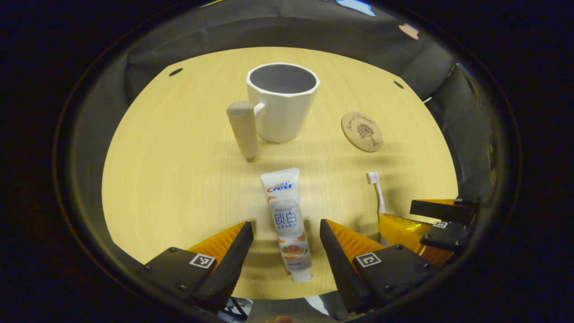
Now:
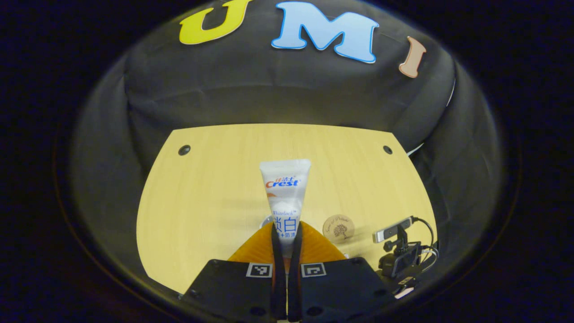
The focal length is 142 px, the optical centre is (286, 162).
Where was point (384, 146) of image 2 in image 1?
[394, 81]
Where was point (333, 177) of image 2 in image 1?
[347, 85]
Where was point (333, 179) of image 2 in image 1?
[347, 86]
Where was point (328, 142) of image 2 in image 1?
[336, 64]
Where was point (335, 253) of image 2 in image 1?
on the gripper
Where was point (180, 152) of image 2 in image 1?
[172, 77]
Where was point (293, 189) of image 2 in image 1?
moved
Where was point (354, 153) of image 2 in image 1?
[366, 76]
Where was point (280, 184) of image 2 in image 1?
moved
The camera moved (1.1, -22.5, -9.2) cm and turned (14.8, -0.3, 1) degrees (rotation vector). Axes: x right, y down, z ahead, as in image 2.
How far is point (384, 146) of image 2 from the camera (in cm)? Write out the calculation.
Same point in image 1: (394, 81)
Lens distortion: too large to triangulate
Estimated depth ≈ 61.8 cm
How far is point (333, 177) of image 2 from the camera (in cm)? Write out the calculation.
Same point in image 1: (347, 85)
Lens distortion: too large to triangulate
Estimated depth ≈ 47.5 cm
